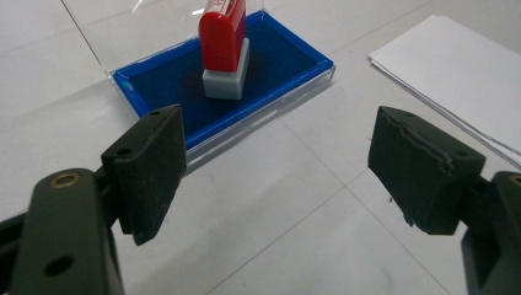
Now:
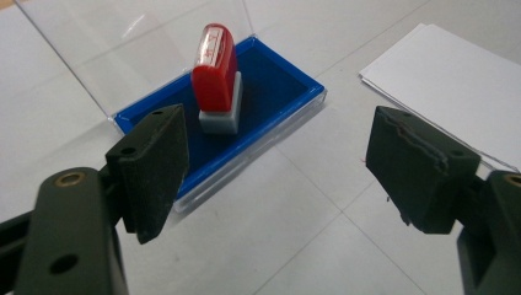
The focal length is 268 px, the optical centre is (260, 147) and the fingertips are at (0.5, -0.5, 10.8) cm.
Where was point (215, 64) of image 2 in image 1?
[226, 13]
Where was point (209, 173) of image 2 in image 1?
[207, 137]
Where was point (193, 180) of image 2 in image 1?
[190, 140]
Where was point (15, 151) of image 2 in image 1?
[3, 103]
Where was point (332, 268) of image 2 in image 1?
[332, 241]
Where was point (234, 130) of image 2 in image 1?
[237, 95]
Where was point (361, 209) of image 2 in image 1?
[366, 185]
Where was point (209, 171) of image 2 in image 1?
[208, 134]
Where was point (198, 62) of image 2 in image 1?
[207, 10]
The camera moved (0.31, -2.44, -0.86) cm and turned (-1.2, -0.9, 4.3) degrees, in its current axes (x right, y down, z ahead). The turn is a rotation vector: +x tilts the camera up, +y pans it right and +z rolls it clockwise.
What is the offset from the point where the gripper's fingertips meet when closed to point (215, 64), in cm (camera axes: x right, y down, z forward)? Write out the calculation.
Match in image 1: (226, 13)
Lens distortion: small
Corrected for the turn = (226, 13) rotated by (1.2, 0.9, -4.3) degrees = (220, 9)
Disparity in y = 9 - 64 = -55 px
Pixels from centre = 9 - 147 = -138 px
Depth = (focal length · move down - pixels from centre · move ahead) / disparity = (268 · (-2.44) - (-138) · (-0.86)) / (-55) = (-653.92 - 118.68) / (-55) = -772.6 / (-55) = 14.0 cm
Right of the camera = (x - centre x) · depth / focal length = (215 - 260) · 14.0 / 268 = -2.4 cm
Down from the camera = (y - centre y) · depth / focal length = (64 - 147) · 14.0 / 268 = -4.3 cm
From the fingertips = (right, down, depth) - fingertips = (-2.4, -4.3, 14.0) - (0.5, -0.5, 10.8) = (-2.9, -3.8, 3.2) cm
Is that point where the fingertips would close? no
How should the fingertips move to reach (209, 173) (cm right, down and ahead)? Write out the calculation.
Match in image 1: (207, 137)
Lens distortion: small
Corrected for the turn = (207, 137) rotated by (1.2, 0.9, -4.3) degrees = (211, 135)
Disparity in y = 135 - 173 = -38 px
Pixels from centre = 135 - 147 = -12 px
Depth = (focal length · move down - pixels from centre · move ahead) / disparity = (268 · (-2.44) - (-12) · (-0.86)) / (-38) = (-653.92 - 10.32) / (-38) = -664.24 / (-38) = 17.5 cm
Right of the camera = (x - centre x) · depth / focal length = (209 - 260) · 17.5 / 268 = -3.3 cm
Down from the camera = (y - centre y) · depth / focal length = (173 - 147) · 17.5 / 268 = 1.7 cm
From the fingertips = (right, down, depth) - fingertips = (-3.3, 1.7, 17.5) - (0.5, -0.5, 10.8) = (-3.8, 2.2, 6.7) cm
Is that point where the fingertips would close? no
